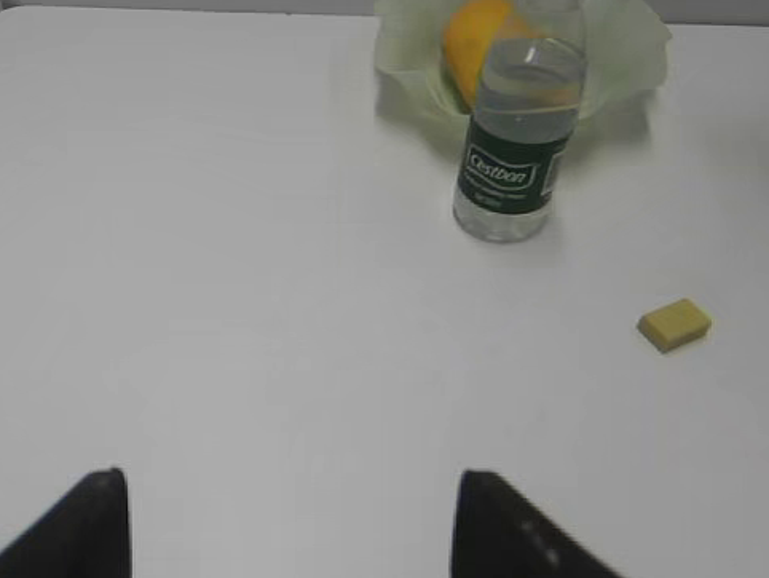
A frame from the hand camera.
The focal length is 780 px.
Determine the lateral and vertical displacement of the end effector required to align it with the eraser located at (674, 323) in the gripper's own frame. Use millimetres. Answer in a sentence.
The in-plane displacement from the gripper axis to the eraser located at (674, 323) amounts to 217 mm to the right and 87 mm down.
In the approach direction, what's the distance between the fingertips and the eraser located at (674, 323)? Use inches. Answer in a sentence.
Along the tool axis, the eraser located at (674, 323) sits beyond the tool tip by 12.0 in.
